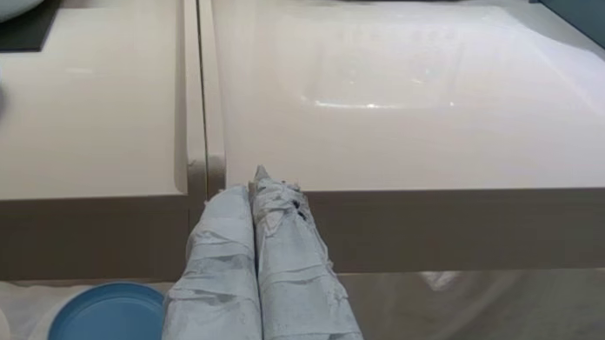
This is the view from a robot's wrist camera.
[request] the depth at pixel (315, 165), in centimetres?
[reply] Close to 47.7 cm.
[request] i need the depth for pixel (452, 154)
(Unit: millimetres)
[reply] Pixel (452, 154) sits about 509 mm away.
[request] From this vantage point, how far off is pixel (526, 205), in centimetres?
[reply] Estimated at 48.8 cm.
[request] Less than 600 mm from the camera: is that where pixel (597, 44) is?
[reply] No
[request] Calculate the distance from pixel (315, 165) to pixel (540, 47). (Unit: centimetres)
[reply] Roughly 37.8 cm in a straight line.
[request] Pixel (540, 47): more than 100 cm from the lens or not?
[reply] No
